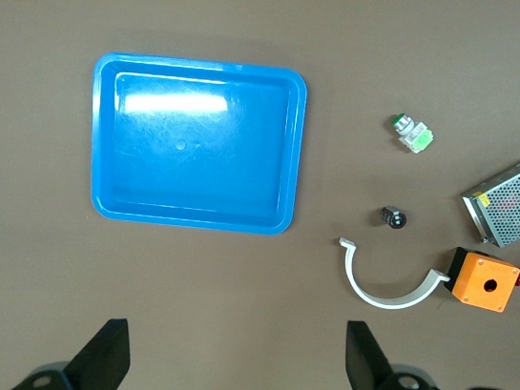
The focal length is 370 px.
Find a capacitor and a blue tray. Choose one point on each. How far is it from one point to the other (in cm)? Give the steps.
Capacitor: pixel (394, 217), depth ~ 57.7 cm
Blue tray: pixel (197, 140), depth ~ 61.2 cm
Difference across the image ~ 33.9 cm
Depth difference = 61.2 - 57.7 = 3.5 cm
Straight-line distance = sqrt(difference across the image**2 + depth difference**2) = sqrt(33.9**2 + 3.5**2) = 34.1 cm
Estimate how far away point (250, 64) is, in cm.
58.8
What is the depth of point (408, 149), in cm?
60.9
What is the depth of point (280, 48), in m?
0.582
